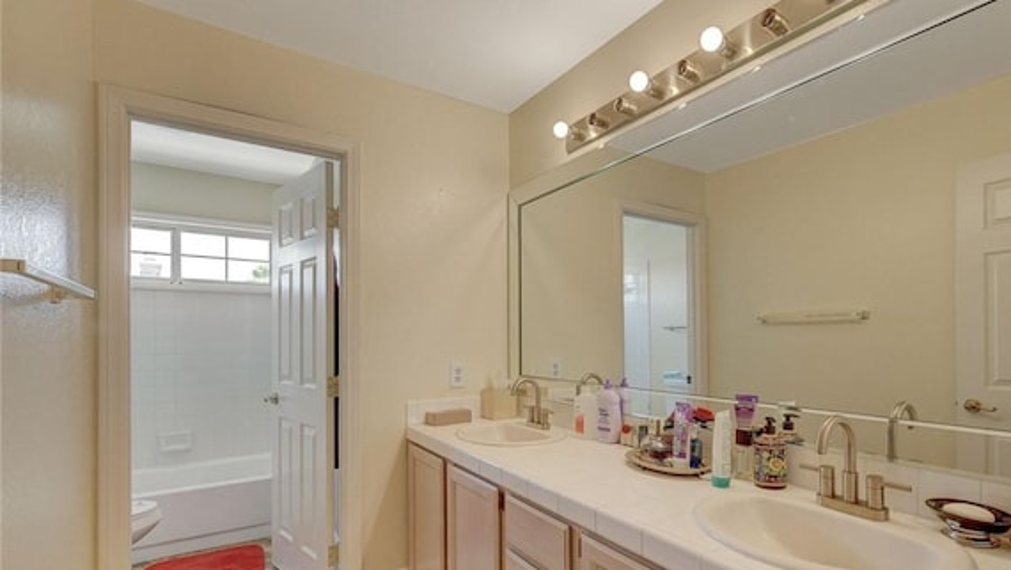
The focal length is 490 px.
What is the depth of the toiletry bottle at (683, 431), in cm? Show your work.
Opposite edges: (683, 402), (681, 468)
Actual size ≈ 20.1 cm
Size in pixels = √((683 − 681)² + (468 − 402)²) = 66 px
Distance = focal length × actual size ÷ size in pixels = 490 × 20.1 ÷ 66 = 149.2 cm
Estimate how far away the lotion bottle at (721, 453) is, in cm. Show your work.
Opposite edges: (724, 410), (720, 488)
Actual size ≈ 21.1 cm
Size in pixels = √((724 − 720)² + (488 − 410)²) = 78 px
Distance = focal length × actual size ÷ size in pixels = 490 × 21.1 ÷ 78 = 132.6 cm
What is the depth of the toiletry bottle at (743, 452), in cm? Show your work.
Opposite edges: (742, 430), (742, 479)
Actual size ≈ 13.7 cm
Size in pixels = 479 − 430 = 49 px
Distance = focal length × actual size ÷ size in pixels = 490 × 13.7 ÷ 49 = 137.0 cm
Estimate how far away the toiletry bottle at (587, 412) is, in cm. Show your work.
Opposite edges: (585, 390), (585, 438)
Actual size ≈ 18.9 cm
Size in pixels = 438 − 390 = 48 px
Distance = focal length × actual size ÷ size in pixels = 490 × 18.9 ÷ 48 = 192.9 cm
